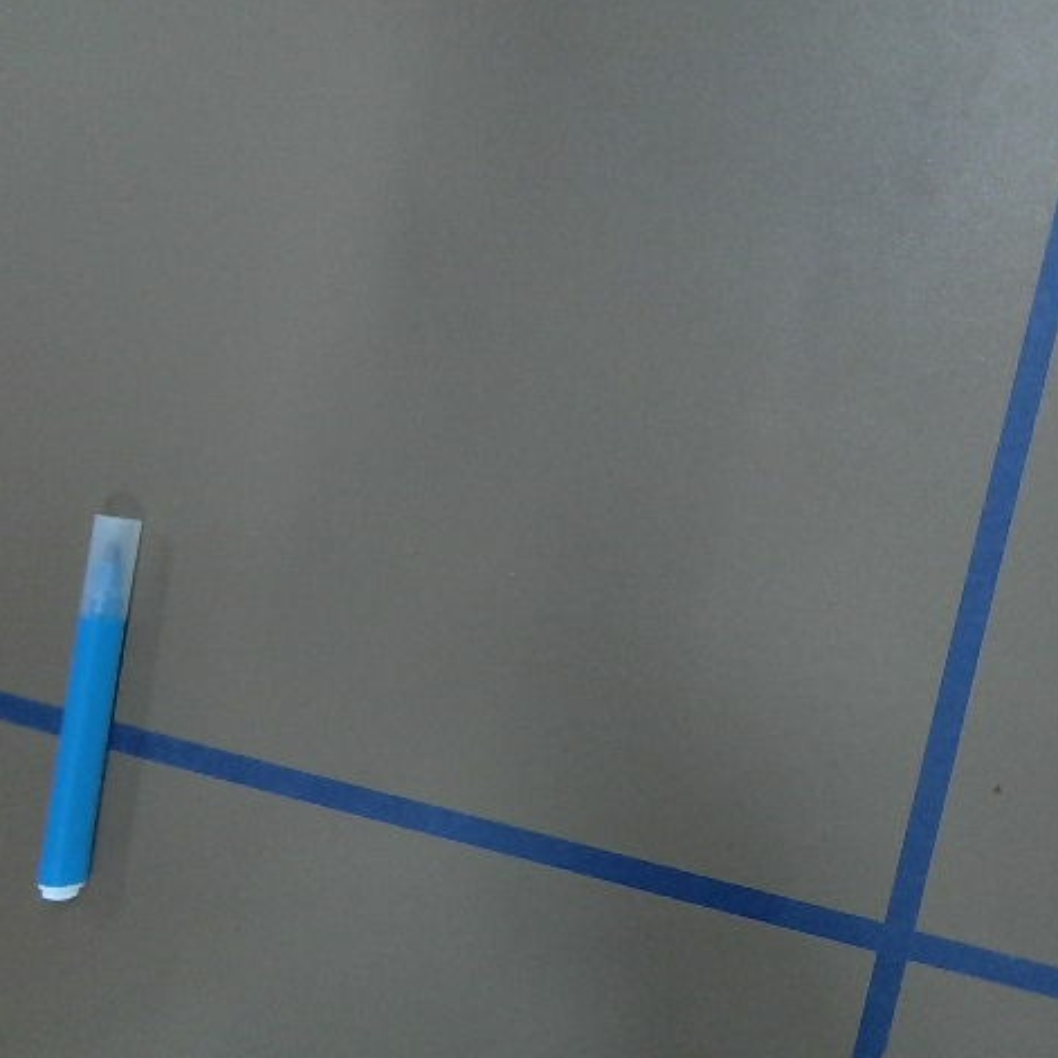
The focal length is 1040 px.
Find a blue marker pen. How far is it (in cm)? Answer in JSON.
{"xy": [64, 872], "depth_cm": 35.3}
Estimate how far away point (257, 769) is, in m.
0.362
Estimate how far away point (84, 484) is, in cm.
37.1
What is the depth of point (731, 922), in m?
0.348
